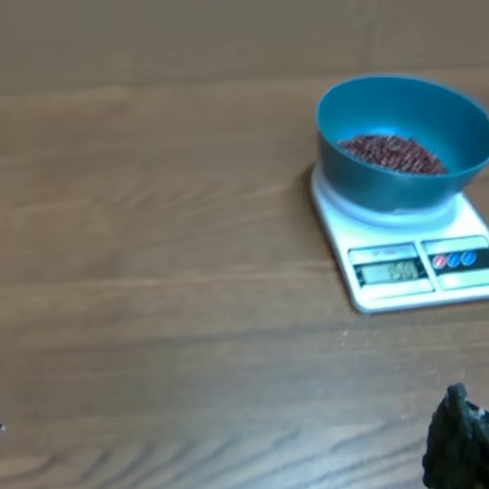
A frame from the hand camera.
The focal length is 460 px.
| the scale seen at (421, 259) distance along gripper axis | 31.5 cm. |
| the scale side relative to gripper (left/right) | Right. |
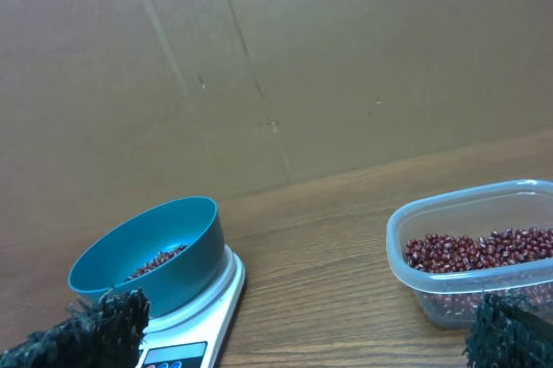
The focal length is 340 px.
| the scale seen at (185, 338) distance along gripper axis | 17.1 cm. |
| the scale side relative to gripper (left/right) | Left. |
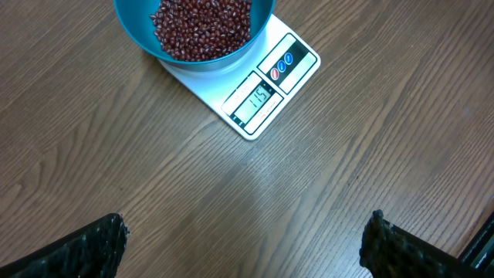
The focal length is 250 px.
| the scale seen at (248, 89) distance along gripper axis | 25.2 cm. |
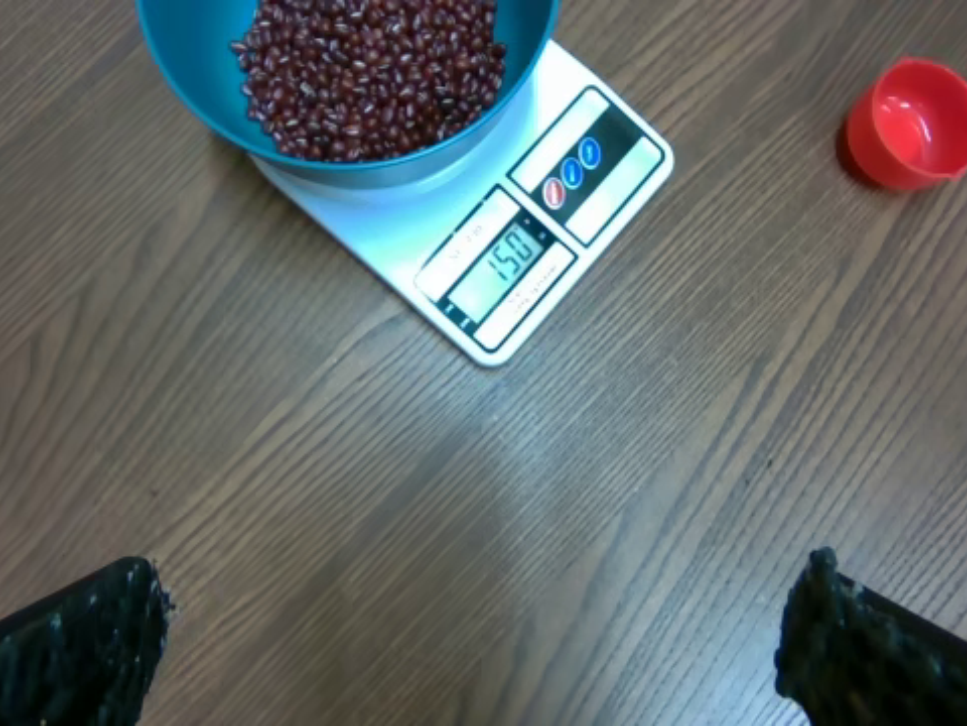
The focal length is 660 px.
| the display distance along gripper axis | 24.8 cm. |
